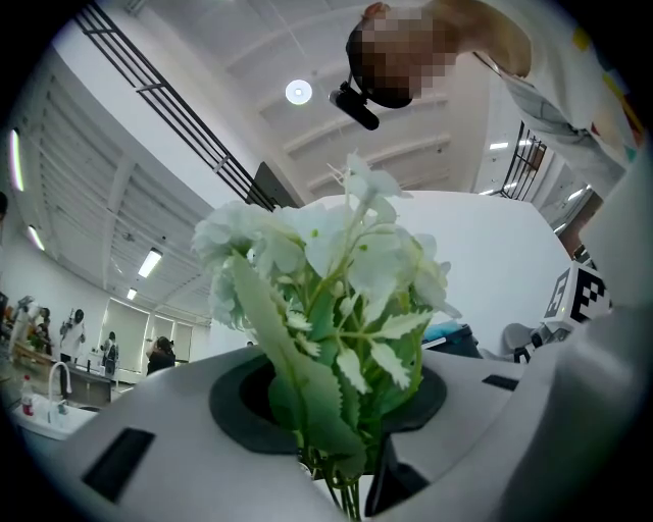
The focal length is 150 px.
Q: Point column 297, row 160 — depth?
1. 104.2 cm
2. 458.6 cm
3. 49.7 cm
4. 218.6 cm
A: 2.
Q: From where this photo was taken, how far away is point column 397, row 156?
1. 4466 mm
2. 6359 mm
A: 1.
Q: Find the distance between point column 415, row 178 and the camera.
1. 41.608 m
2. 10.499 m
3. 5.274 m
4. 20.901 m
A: 3.
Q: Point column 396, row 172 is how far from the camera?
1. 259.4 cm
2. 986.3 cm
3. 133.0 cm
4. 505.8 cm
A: 4.
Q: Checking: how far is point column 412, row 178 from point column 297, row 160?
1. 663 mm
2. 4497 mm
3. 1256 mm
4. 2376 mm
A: 2.
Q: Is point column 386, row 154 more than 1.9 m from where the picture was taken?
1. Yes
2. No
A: 1.
